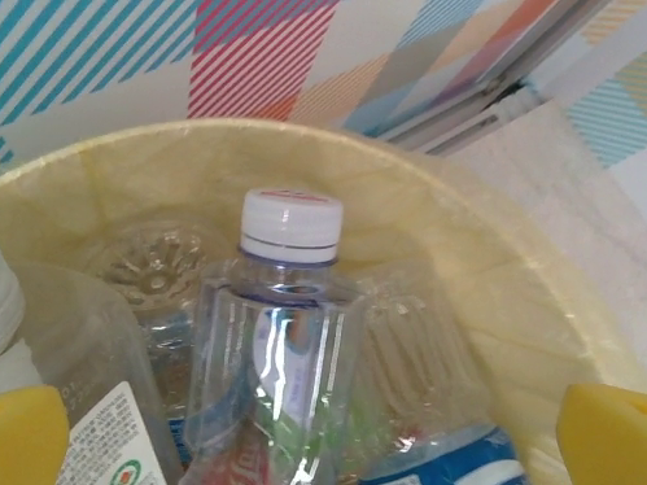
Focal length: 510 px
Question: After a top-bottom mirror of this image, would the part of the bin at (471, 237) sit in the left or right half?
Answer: right

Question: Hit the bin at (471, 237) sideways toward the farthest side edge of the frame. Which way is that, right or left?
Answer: left

